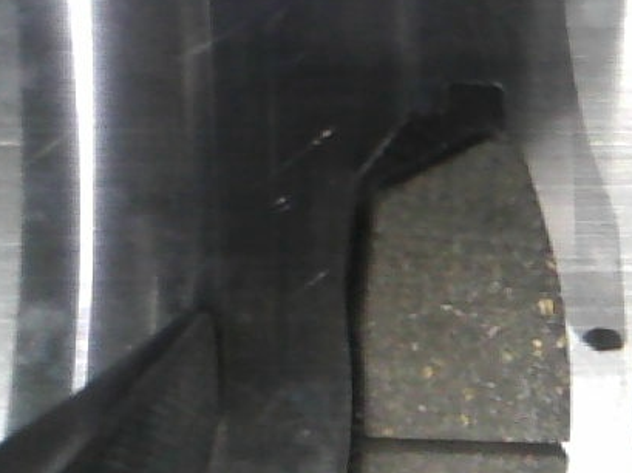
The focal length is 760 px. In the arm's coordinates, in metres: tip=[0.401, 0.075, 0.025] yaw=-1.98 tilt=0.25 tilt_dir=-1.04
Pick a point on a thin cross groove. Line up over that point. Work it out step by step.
Thin cross groove: pixel (462, 445)
Going straight down, the gripper lands at: (420, 350)
Offset right in the image ~ 0.008 m
Offset up in the image ~ -0.017 m
Image right, in the arm's axes = (cos(yaw), sin(yaw)) = (cos(-1.98), sin(-1.98)) = (-0.398, -0.917)
Image up, in the arm's axes = (-sin(yaw), cos(yaw)) = (0.917, -0.398)
Move = offset right * image right + offset up * image up = 0.008 * (-0.398, -0.917) + (-0.017) * (0.917, -0.398) = (-0.019, -0.001) m
New position = tip + move = (0.401, 0.075) + (-0.019, -0.001) = (0.382, 0.074) m
Distance to move = sqrt((-0.019)**2 + (-0.001)**2) = 0.019 m
Lined up before the move (within 0.02 m)? 0.019 < 0.02, so yes
